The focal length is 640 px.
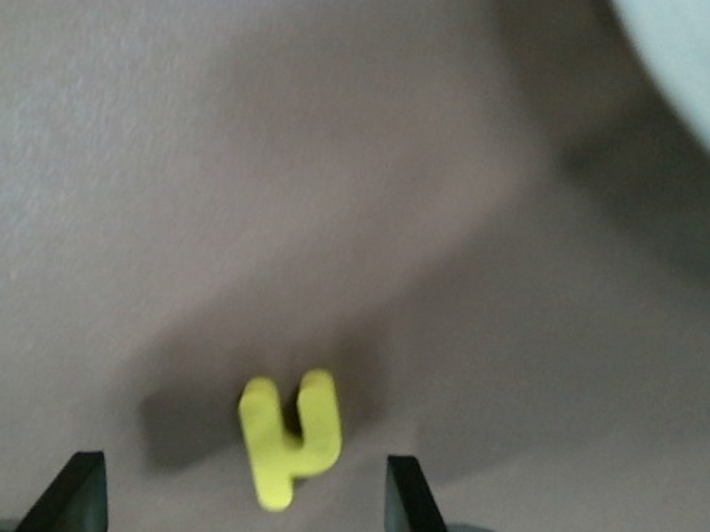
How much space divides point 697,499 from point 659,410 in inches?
1.12

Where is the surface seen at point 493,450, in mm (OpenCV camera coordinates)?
(35, 47, 167)

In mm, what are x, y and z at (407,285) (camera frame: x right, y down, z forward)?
(12, 5, 153)

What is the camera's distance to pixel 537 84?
0.460ft

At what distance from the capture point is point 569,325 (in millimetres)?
157

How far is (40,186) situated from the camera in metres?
0.144

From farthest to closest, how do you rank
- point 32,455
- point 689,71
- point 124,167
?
point 32,455 > point 124,167 > point 689,71

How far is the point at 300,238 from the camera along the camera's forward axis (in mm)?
150

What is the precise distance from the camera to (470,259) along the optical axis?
0.499 feet

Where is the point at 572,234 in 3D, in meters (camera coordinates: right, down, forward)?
(0.049, -0.007, 0.150)

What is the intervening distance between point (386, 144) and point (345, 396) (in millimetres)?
63

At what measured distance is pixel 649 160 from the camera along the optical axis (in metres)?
0.145

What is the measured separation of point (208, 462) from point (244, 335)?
0.124ft

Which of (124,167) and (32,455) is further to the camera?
(32,455)

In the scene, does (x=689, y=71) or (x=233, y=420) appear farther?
(x=233, y=420)

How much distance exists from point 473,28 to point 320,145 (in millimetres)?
41

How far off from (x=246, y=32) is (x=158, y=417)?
98mm

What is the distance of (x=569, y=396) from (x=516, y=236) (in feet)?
0.143

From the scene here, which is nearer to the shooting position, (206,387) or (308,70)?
(308,70)

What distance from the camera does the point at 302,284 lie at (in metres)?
0.153

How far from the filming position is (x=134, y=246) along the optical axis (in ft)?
0.489

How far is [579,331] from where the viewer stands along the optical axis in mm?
158

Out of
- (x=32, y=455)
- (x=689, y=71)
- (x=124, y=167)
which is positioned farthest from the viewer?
(x=32, y=455)
